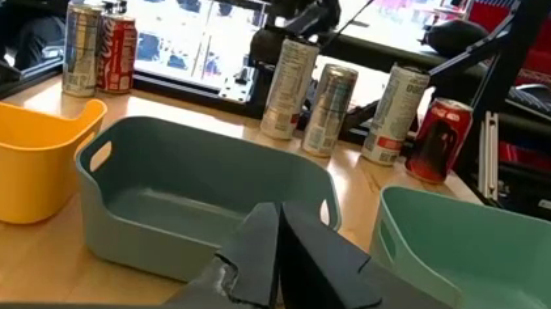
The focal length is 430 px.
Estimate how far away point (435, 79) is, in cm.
71.3
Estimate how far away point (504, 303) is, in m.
0.412
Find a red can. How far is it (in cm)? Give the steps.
Location: (448, 121)
Opposite edges: (423, 180), (456, 102)
Apparent span = √((456 − 423)² + (180 − 102)²) = 85 px
Actual span ≈ 13.2 cm
Depth = focal length × actual span / apparent span = 430 × 13.2 / 85 = 66.8 cm
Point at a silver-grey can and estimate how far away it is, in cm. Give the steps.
Location: (84, 15)
Opposite edges: (65, 46), (96, 49)
Apparent span = √((96 − 65)² + (49 − 46)²) = 31 px
Actual span ≈ 5.0 cm
Depth = focal length × actual span / apparent span = 430 × 5.0 / 31 = 69.4 cm
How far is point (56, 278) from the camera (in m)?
0.309
